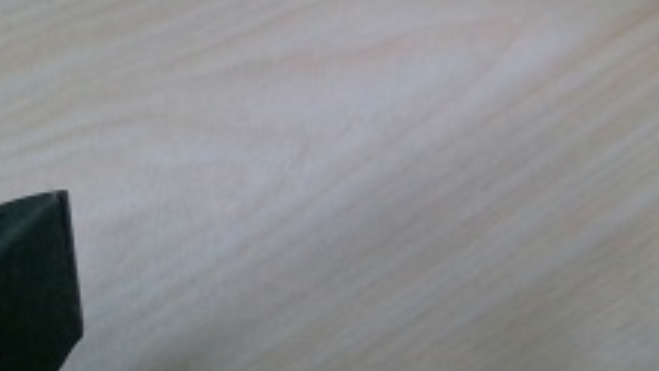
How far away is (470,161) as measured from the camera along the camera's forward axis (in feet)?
0.441

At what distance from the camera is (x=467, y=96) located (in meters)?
0.142

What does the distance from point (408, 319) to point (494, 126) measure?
0.047 meters

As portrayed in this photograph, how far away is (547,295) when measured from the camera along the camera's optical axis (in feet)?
0.399

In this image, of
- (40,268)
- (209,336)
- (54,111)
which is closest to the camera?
(40,268)

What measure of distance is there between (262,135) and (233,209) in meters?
0.018

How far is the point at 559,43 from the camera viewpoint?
149mm

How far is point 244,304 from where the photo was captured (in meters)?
0.120

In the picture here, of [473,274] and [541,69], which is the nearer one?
[473,274]

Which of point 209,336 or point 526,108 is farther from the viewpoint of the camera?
point 526,108

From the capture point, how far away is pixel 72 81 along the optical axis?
0.464ft

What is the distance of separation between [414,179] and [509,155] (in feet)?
0.069

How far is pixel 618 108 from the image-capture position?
0.141 metres

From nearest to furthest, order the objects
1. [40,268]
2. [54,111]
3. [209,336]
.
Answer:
[40,268] → [209,336] → [54,111]

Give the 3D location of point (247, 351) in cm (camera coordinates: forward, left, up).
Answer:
(11.6, 1.5, -3.0)

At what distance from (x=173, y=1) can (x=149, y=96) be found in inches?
1.08

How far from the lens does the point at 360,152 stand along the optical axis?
135mm

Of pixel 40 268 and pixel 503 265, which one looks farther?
pixel 503 265

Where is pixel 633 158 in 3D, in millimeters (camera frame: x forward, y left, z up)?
(135, -64, 6)

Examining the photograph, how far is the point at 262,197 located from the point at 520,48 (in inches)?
2.72

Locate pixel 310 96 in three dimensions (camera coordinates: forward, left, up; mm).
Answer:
(141, 4, 19)

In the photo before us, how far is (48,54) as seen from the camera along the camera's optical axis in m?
0.145

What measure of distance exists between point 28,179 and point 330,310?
67 mm
